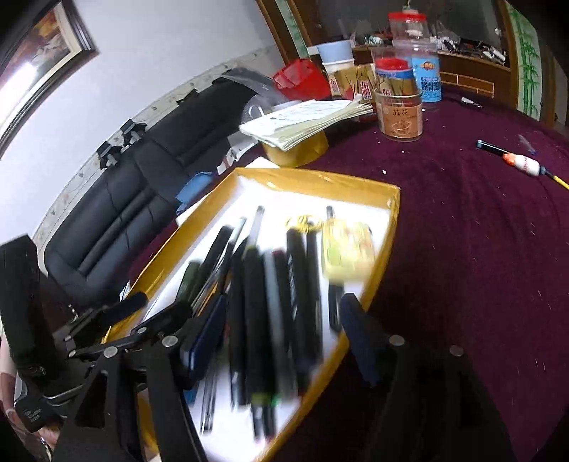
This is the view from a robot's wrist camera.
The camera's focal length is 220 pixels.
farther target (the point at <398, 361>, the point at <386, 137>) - the point at <386, 137>
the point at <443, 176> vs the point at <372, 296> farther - the point at <443, 176>
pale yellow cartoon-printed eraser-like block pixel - <347, 251>
